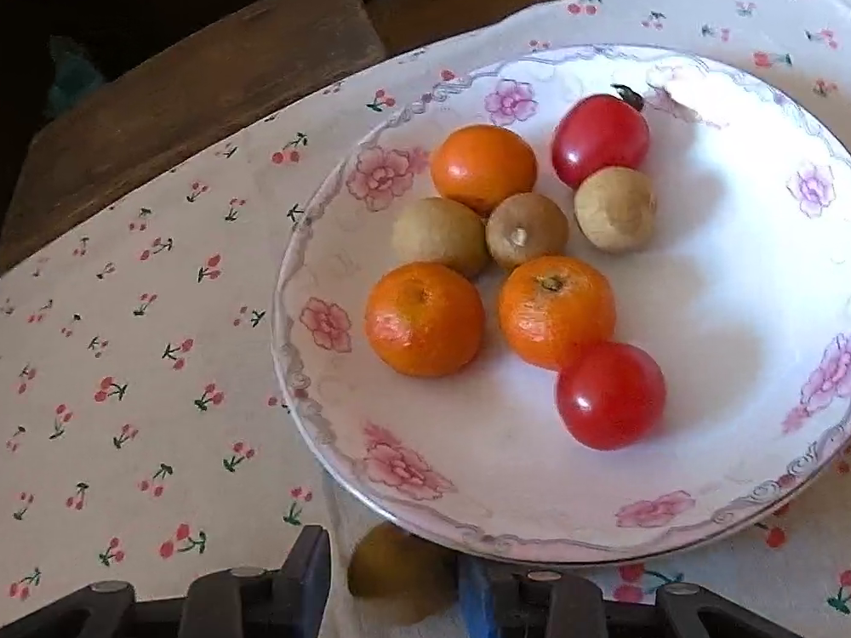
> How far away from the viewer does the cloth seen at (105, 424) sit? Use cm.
Maybe 24.5 cm.
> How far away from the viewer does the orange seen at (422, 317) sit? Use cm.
Maybe 17.6 cm.
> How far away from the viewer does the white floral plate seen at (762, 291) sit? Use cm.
Maybe 16.3 cm.
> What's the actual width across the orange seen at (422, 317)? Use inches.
That'd be about 1.4 in.
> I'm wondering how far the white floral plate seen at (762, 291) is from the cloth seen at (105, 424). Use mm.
Around 246 mm.
